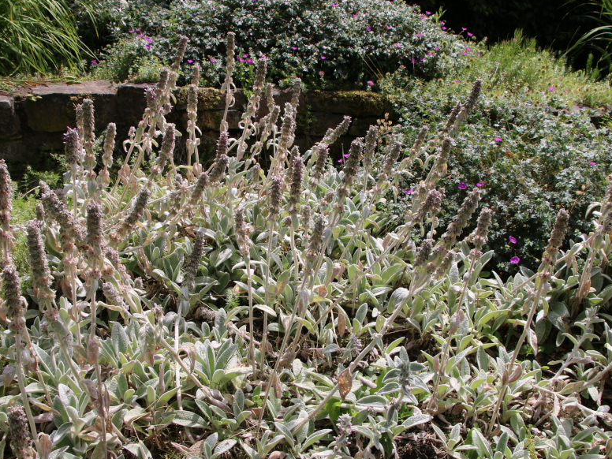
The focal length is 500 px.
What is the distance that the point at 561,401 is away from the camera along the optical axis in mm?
2490

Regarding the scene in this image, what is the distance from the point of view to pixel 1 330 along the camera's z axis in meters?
2.44

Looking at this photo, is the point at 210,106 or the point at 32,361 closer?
the point at 32,361

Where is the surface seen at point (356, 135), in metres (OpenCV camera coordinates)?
(0.55, -1.02, 5.44)

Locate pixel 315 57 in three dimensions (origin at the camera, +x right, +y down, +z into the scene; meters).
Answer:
(0.10, -1.86, 5.45)

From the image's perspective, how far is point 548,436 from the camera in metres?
2.41

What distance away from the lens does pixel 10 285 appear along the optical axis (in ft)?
4.99

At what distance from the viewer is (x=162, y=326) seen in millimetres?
1959

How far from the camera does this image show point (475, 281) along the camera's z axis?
10.3ft

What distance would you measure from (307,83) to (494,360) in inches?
147

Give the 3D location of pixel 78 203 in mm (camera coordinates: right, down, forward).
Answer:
(-1383, -155, 3073)

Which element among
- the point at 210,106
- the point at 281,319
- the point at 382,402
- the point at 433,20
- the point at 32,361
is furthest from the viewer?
the point at 433,20

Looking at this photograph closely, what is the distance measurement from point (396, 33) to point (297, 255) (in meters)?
4.27

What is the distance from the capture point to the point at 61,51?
5688 millimetres

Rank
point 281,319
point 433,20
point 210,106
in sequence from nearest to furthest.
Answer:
1. point 281,319
2. point 210,106
3. point 433,20

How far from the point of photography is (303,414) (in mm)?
2134

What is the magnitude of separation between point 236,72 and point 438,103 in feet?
6.65

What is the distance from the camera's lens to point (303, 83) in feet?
17.5

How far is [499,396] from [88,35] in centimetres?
644

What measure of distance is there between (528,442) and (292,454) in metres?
0.97

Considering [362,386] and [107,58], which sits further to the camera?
[107,58]

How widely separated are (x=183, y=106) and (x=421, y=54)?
9.29 ft
